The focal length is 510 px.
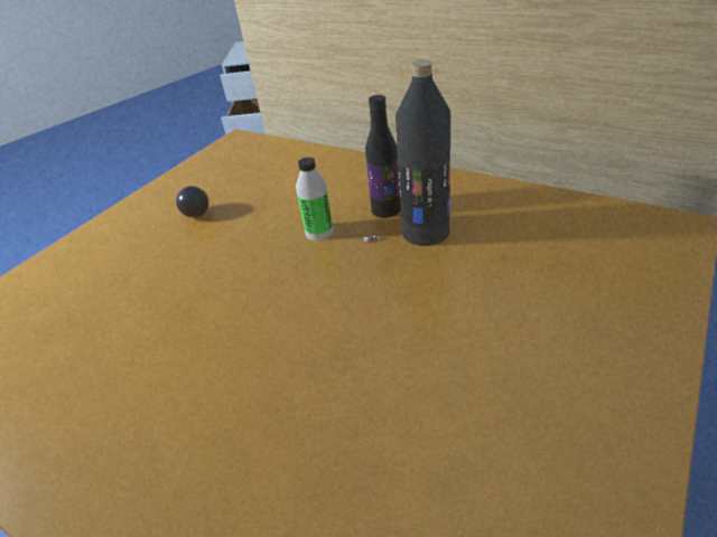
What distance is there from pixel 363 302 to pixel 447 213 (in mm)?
227

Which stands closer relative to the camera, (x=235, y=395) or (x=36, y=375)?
(x=235, y=395)

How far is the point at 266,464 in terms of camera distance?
624mm

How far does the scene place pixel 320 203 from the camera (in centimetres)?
92.4

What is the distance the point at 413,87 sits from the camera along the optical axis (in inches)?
30.35

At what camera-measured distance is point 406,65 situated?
1.18 metres

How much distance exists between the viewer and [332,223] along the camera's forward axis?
0.98 m

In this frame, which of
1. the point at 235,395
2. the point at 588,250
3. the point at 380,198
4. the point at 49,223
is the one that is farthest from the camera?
the point at 49,223

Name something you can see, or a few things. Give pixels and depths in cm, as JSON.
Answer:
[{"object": "ball", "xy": [192, 201], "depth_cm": 103.5}, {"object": "bottle", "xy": [424, 159], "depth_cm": 81.3}]

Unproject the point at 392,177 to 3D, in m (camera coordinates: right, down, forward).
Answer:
(0.064, -0.171, 0.954)

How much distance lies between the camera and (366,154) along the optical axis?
938mm

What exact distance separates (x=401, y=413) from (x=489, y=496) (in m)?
0.14

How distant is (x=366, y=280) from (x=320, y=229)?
6.05 inches

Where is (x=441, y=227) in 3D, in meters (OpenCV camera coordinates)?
(0.149, -0.073, 0.908)

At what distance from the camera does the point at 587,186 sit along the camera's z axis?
44.25 inches

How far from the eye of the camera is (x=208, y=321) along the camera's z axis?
0.83 m

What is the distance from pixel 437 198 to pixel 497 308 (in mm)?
212

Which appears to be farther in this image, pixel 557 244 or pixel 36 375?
pixel 557 244
